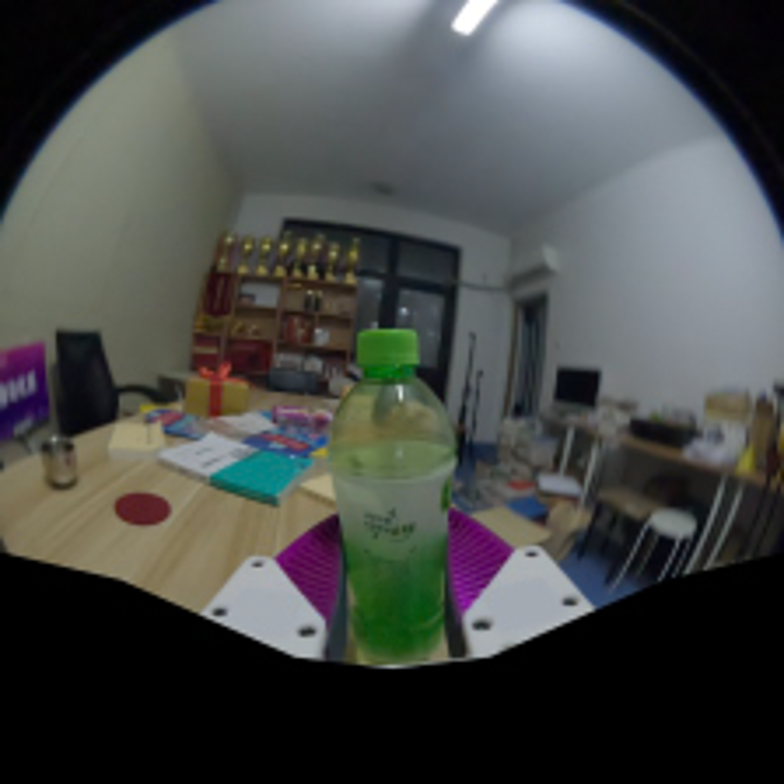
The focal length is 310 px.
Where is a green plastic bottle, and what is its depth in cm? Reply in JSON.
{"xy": [393, 491], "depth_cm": 9.6}
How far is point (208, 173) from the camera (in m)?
1.943
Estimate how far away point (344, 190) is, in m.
3.071
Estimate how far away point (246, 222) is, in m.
3.073
